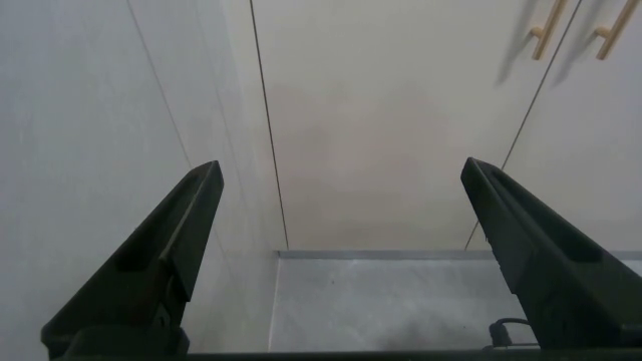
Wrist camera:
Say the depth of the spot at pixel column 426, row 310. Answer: About 75.8 cm
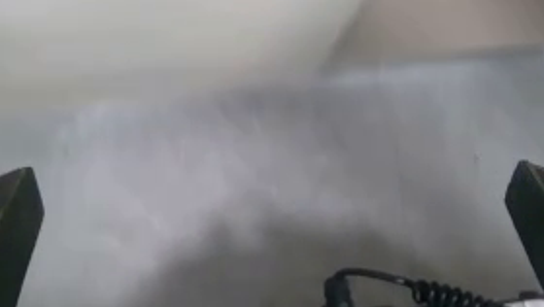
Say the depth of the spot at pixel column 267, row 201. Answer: About 80.1 cm
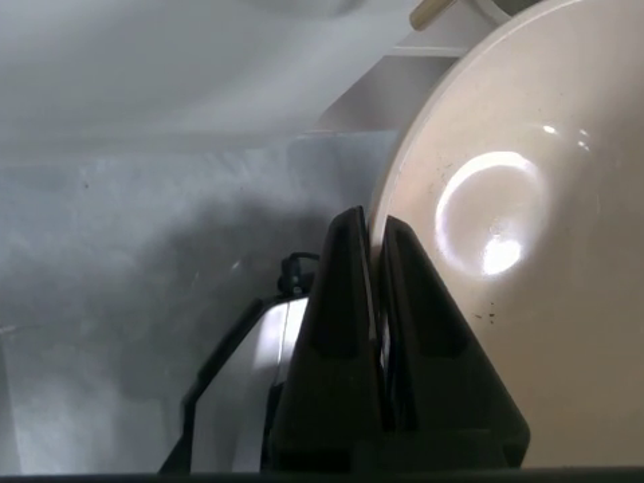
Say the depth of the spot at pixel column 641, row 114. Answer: About 17.2 cm
